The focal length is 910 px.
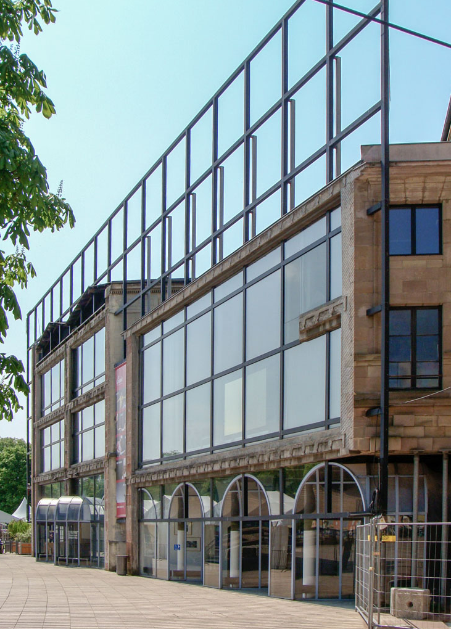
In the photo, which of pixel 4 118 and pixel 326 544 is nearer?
pixel 4 118

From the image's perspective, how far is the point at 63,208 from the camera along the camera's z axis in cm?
1100

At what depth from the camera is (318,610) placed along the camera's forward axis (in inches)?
734

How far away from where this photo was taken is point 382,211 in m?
18.5

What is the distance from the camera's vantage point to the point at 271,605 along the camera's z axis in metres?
19.7

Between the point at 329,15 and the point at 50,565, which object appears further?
the point at 50,565

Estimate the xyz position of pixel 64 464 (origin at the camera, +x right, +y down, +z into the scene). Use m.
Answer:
(-8.44, 7.88, 47.68)

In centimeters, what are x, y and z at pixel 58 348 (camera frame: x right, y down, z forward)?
(-920, 186, 5024)

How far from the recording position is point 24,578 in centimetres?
3115

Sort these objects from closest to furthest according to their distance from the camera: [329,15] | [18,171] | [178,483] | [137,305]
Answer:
[18,171]
[329,15]
[178,483]
[137,305]

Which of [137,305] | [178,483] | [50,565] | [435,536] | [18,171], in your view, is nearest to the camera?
[18,171]

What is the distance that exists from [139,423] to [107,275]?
343 inches

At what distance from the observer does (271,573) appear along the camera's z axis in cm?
2259

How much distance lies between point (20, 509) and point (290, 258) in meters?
53.7

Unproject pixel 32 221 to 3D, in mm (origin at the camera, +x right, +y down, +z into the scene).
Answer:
(-2200, -1065, 10376)

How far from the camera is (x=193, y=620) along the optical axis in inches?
656

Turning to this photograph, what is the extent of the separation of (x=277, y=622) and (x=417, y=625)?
10.6ft

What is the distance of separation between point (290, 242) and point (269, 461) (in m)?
5.39

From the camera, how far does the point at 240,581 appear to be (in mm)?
24694

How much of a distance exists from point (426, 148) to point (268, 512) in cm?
982

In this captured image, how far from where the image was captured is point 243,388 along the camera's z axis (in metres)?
24.6

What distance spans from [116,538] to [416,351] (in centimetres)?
2179

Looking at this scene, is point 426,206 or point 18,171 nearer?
point 18,171
